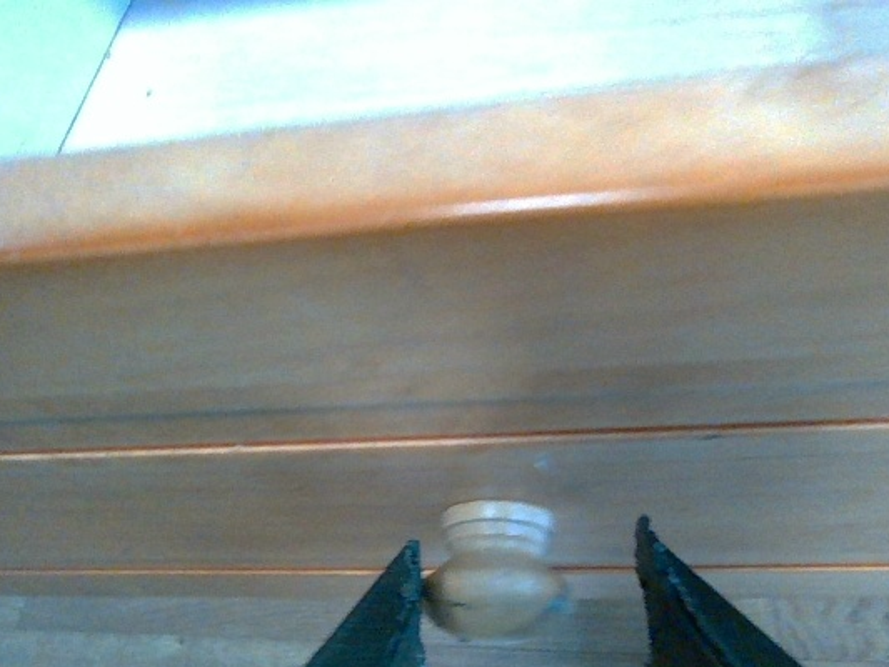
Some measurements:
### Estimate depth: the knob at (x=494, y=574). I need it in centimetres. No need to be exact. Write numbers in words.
Ten centimetres.

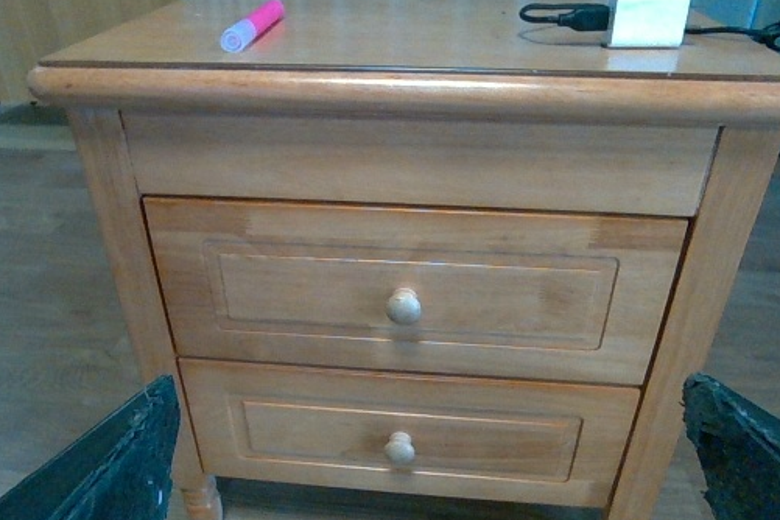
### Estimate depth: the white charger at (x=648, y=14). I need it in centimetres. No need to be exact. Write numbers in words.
Forty centimetres.

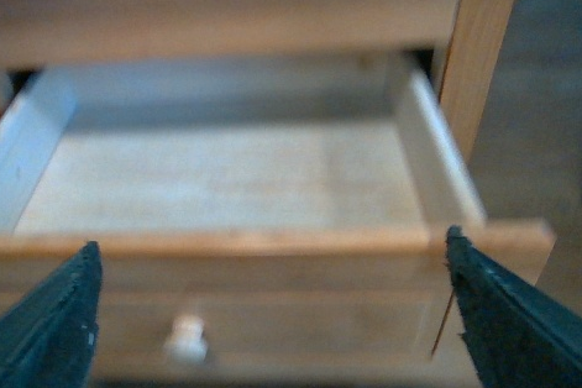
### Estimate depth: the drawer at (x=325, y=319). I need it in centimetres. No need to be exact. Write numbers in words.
Twenty-seven centimetres.

